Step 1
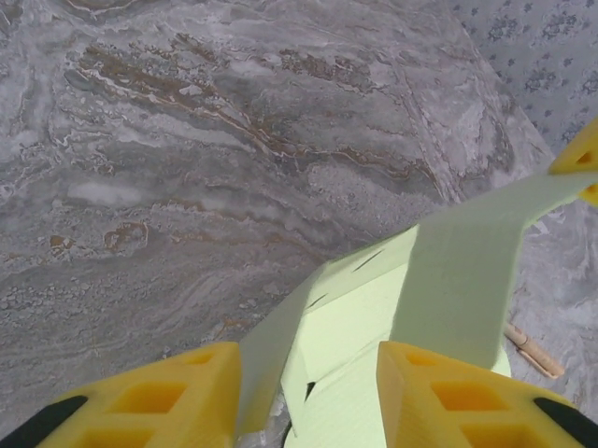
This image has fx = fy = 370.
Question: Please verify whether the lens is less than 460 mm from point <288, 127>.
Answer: Yes

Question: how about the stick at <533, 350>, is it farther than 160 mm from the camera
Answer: Yes

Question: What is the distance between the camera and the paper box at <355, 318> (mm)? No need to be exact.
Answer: From the look of it, the paper box at <355, 318> is 238 mm from the camera.

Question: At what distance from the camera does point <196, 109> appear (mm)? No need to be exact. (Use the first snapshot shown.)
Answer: Point <196, 109> sits 243 mm from the camera.

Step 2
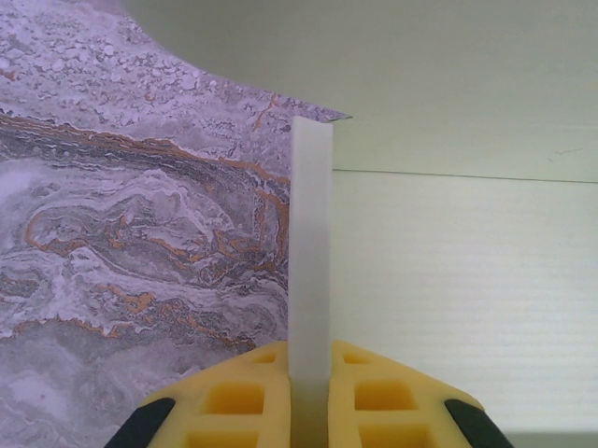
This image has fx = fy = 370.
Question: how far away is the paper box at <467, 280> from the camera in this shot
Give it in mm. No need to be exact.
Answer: In this image, the depth of the paper box at <467, 280> is roughly 115 mm.

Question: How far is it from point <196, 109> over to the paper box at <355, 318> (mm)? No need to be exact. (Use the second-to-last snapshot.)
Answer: Point <196, 109> and the paper box at <355, 318> are 173 mm apart.

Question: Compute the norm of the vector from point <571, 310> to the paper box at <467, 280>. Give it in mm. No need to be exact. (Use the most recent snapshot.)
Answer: Measured in 3D, the distance from point <571, 310> to the paper box at <467, 280> is 36 mm.

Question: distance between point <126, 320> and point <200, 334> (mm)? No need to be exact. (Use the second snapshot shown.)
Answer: The distance of point <126, 320> from point <200, 334> is about 22 mm.

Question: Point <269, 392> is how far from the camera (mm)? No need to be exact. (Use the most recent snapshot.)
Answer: From where the picture was taken, point <269, 392> is about 66 mm away.

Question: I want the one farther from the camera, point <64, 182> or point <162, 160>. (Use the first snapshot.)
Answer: Comparing point <64, 182> with point <162, 160>, the object at greater depth is point <162, 160>.

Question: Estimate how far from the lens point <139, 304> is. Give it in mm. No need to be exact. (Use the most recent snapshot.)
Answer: The distance between the lens and point <139, 304> is 108 mm.

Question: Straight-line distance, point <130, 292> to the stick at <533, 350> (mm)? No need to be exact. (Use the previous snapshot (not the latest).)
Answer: The distance separating point <130, 292> and the stick at <533, 350> is roughly 345 mm.

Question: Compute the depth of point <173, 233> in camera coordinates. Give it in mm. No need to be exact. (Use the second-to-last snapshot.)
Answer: In camera coordinates, point <173, 233> has a depth of 200 mm.

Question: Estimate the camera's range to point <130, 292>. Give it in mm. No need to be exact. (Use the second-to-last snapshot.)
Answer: Point <130, 292> sits 176 mm from the camera.

